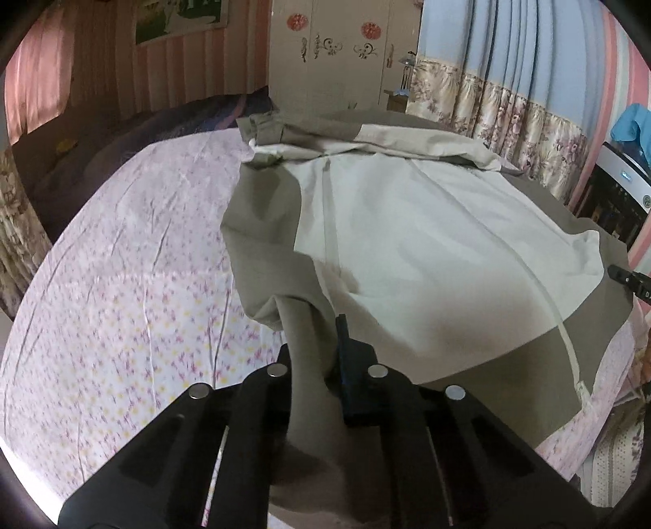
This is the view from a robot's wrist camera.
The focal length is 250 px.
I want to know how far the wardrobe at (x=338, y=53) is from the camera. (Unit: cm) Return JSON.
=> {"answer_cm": 191}
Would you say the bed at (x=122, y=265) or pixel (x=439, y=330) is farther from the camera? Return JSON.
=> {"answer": "bed at (x=122, y=265)"}
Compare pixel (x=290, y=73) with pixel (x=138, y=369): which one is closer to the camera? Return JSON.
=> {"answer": "pixel (x=138, y=369)"}
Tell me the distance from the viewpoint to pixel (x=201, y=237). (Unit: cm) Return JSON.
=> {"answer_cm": 23}
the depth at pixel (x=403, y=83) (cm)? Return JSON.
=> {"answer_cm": 215}
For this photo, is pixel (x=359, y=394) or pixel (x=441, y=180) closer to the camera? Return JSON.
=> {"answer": "pixel (x=359, y=394)"}
